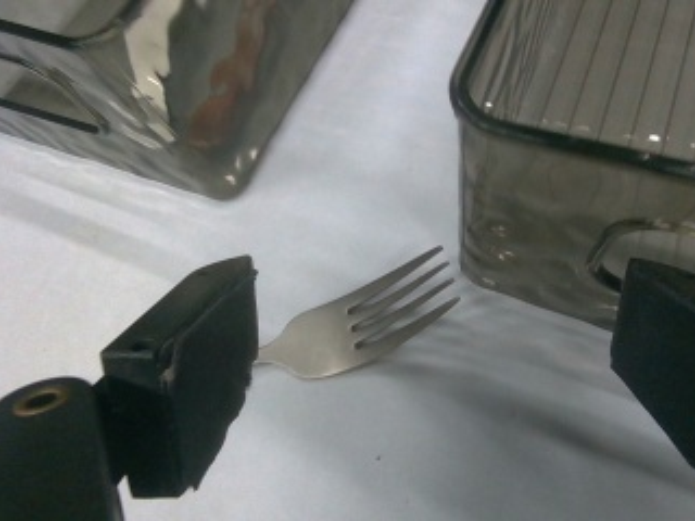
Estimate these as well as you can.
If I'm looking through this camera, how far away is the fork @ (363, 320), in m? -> approximately 0.150 m
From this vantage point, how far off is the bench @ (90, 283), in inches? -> approximately 7.3 in
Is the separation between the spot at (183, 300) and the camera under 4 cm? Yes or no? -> no
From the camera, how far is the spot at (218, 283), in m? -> approximately 0.084 m
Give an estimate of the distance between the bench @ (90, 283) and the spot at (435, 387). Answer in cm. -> approximately 13.3 cm
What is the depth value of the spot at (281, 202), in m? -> approximately 0.179 m
